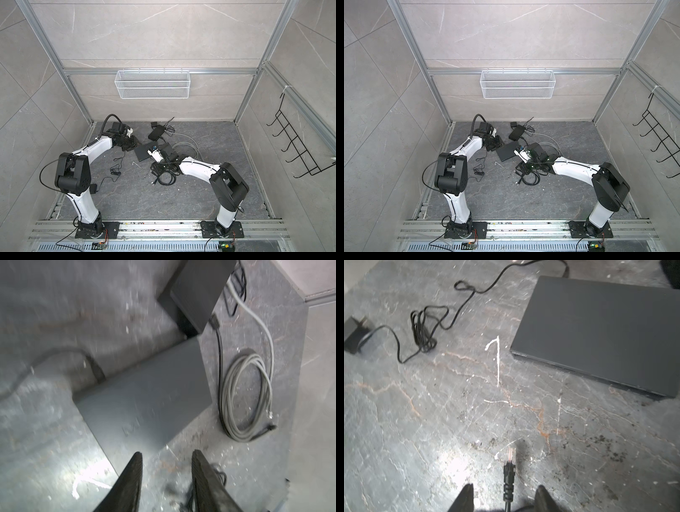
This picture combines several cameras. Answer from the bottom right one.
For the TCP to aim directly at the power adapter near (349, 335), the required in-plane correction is 0.25 metres left and 0.06 metres up.
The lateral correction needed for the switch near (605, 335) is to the right.
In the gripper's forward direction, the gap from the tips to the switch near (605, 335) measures 0.11 metres.
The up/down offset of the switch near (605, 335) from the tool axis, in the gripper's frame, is 0.07 metres up.
